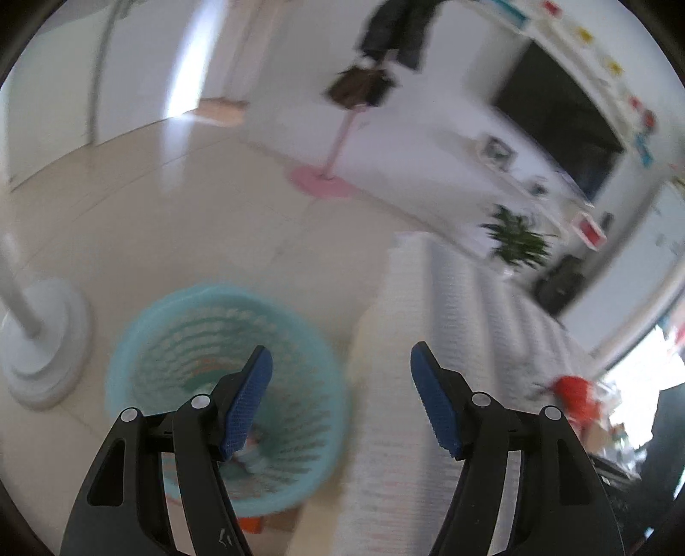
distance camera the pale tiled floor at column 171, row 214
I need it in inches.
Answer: The depth of the pale tiled floor at column 171, row 214 is 32.7 in.
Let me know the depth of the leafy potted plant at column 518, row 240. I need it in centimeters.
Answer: In this image, the depth of the leafy potted plant at column 518, row 240 is roughly 129.7 cm.
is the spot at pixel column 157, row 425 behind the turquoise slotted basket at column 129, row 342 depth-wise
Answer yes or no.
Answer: No.
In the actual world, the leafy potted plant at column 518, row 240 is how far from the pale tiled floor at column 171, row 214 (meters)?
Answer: As the crow flies, the leafy potted plant at column 518, row 240 to the pale tiled floor at column 171, row 214 is 1.754 m.
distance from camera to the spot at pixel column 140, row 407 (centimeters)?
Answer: The spot at pixel column 140, row 407 sits 22.0 cm from the camera.
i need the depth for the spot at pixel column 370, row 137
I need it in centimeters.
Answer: Seen from the camera, the spot at pixel column 370, row 137 lies at a depth of 142.2 cm.
